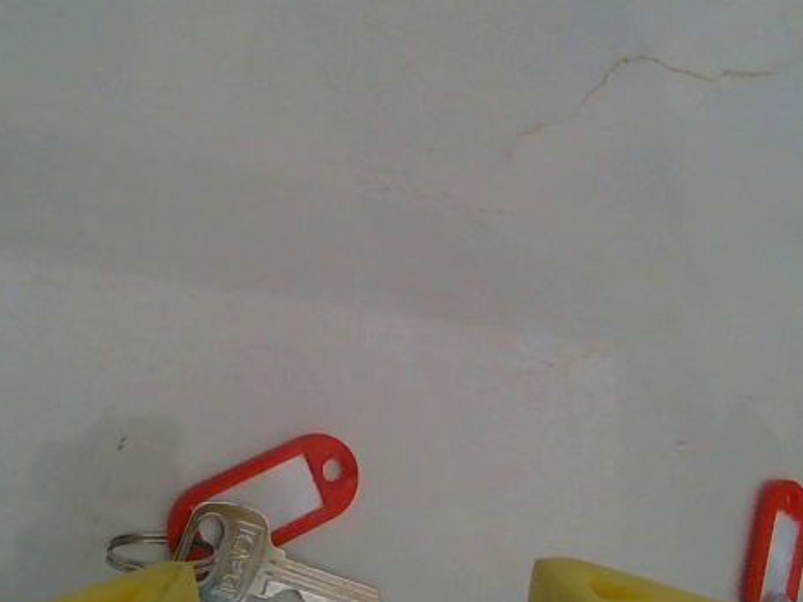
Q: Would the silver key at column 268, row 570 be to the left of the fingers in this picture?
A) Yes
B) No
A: A
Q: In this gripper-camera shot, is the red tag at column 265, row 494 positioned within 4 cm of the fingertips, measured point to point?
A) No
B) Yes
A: A
